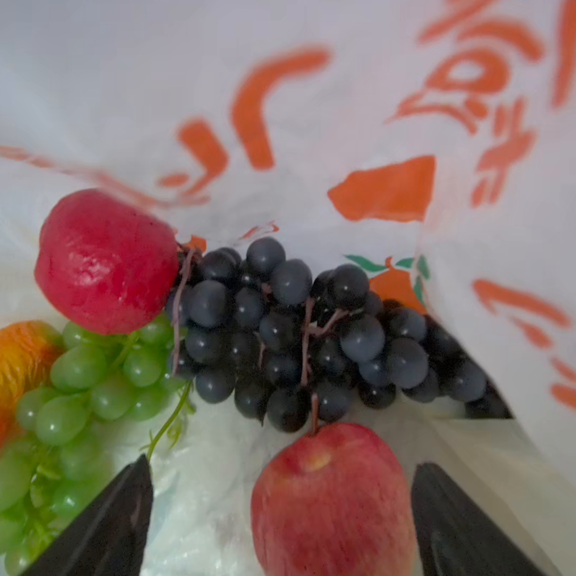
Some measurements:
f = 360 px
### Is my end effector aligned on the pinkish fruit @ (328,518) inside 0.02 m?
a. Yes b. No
b

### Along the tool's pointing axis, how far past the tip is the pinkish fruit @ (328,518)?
0.012 m

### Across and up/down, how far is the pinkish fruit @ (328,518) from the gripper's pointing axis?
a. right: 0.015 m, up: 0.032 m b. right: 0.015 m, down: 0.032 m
b

